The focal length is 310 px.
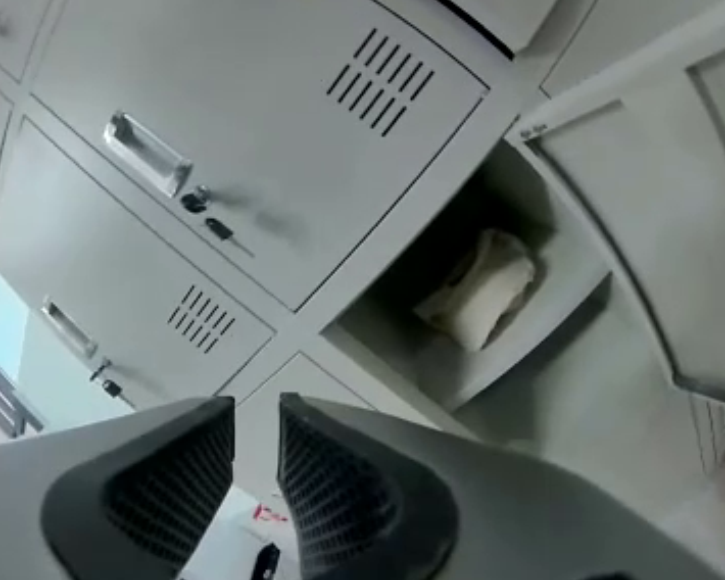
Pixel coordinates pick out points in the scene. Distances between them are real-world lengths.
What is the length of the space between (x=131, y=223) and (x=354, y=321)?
27.2 centimetres

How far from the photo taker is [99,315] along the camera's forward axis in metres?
0.297

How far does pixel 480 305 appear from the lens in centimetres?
40.8

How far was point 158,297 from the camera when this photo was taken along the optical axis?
287 millimetres

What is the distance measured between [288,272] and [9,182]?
412 millimetres

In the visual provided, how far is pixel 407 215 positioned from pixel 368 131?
0.245ft

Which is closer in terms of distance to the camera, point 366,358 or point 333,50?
point 333,50

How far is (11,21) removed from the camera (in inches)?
4.81

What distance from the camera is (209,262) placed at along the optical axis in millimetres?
272

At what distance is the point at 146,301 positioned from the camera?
28.9 centimetres

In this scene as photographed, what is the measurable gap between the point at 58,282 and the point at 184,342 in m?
0.208

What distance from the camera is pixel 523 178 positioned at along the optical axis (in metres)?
0.365

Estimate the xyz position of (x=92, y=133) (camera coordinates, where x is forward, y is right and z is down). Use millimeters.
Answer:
(206, -267, -159)

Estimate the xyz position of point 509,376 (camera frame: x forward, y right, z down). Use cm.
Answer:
(59.8, 28.1, 16.4)

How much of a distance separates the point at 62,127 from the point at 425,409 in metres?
0.522

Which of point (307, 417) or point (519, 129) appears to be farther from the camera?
point (519, 129)

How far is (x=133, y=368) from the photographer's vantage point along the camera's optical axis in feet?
1.081

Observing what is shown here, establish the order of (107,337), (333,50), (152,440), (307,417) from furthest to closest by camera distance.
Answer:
1. (107,337)
2. (333,50)
3. (307,417)
4. (152,440)

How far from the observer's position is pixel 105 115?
0.657ft

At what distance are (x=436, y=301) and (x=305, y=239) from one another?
11.18 inches

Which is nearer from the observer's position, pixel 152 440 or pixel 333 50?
pixel 152 440

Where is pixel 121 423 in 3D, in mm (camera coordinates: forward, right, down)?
(67, -64, 41)

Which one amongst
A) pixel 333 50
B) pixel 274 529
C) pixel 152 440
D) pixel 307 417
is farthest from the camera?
pixel 274 529
